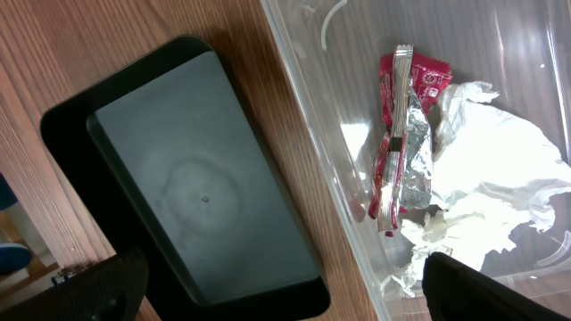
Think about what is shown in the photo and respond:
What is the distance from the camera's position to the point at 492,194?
8.82 inches

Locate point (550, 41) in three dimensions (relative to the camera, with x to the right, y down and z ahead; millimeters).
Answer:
(194, -88, 211)

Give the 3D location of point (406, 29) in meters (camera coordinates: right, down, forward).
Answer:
(0.093, -0.102, 0.223)

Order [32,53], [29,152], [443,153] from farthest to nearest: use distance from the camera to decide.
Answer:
[29,152] > [32,53] > [443,153]

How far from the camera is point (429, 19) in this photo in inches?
8.60

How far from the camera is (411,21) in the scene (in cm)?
22.1

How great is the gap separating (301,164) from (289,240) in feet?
0.274

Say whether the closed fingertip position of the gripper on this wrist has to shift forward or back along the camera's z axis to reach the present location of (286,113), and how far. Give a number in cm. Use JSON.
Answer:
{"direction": "forward", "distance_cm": 16.4}

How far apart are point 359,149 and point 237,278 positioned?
0.197 metres

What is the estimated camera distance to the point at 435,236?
9.45 inches

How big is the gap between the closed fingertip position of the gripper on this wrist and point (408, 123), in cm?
14.0

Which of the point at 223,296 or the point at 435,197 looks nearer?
the point at 435,197

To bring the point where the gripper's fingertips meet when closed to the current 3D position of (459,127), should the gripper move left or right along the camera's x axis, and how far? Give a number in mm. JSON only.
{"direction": "right", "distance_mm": 123}

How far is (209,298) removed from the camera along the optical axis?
1.113 feet

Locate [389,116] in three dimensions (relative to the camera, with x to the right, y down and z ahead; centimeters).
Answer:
(7.4, -3.2, 20.8)

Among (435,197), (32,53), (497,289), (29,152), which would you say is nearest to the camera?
(497,289)

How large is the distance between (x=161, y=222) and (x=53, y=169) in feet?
0.449

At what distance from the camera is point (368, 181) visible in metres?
0.265

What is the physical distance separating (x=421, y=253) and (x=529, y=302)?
0.213m

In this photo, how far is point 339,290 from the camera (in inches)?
12.19

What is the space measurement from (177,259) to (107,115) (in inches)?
6.76

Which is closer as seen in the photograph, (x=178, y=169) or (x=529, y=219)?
(x=529, y=219)

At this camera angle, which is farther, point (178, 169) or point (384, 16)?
point (178, 169)

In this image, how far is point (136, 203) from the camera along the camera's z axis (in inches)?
12.30

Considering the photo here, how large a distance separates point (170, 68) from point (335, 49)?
146mm

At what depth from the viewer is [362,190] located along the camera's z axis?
10.57 inches

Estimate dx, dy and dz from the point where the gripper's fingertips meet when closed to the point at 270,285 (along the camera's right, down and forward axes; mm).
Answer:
(-16, 104, 224)
